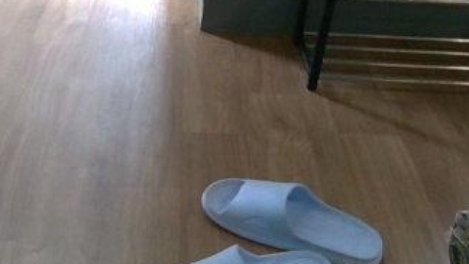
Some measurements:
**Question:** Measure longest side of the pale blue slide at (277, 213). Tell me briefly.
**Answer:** Roughly 237 mm at its longest.

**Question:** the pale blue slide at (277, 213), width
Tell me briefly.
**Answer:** I'd say 87 mm.

